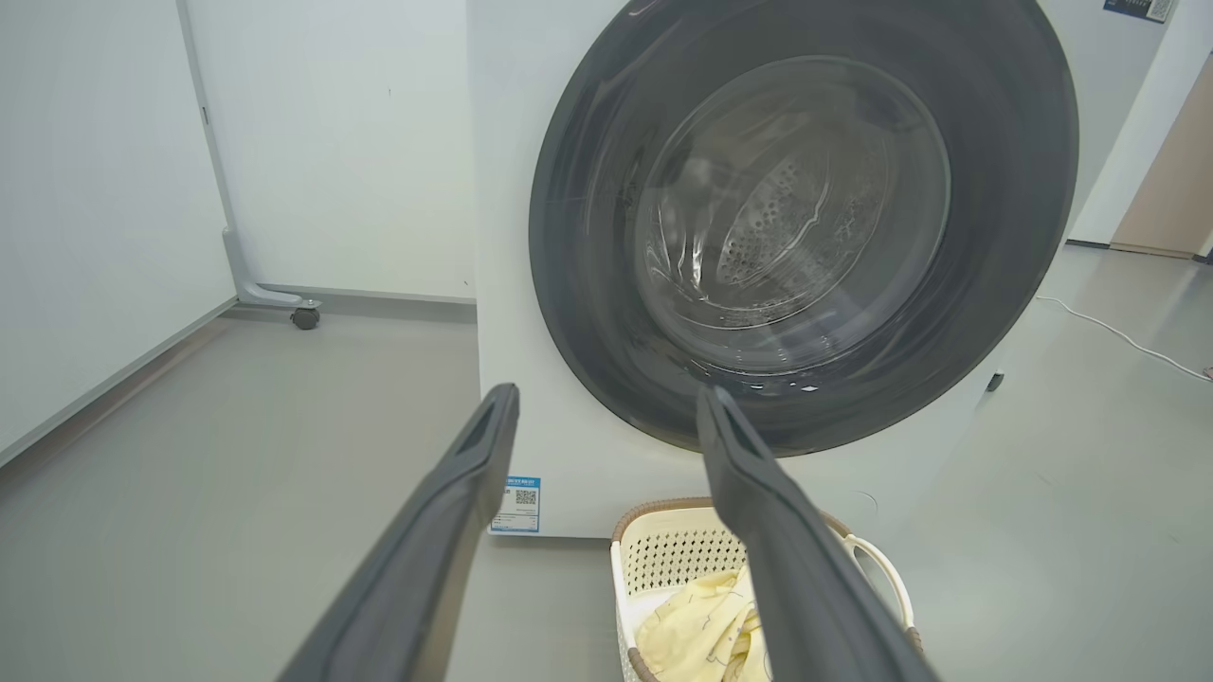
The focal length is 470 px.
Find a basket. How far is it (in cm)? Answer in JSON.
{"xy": [663, 557], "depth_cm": 57.9}
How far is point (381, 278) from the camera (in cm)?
109.9
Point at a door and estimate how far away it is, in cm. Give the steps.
Position in the image: (588, 238)
Edges: (529, 228), (1064, 228)
Size in the image = 1064 − 529 = 535 px
True size ≈ 47.2 cm
Distance = focal length × true size / size in the image = 470 × 47.2 / 535 = 41.5 cm
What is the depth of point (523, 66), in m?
0.356
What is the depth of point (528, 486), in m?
0.576
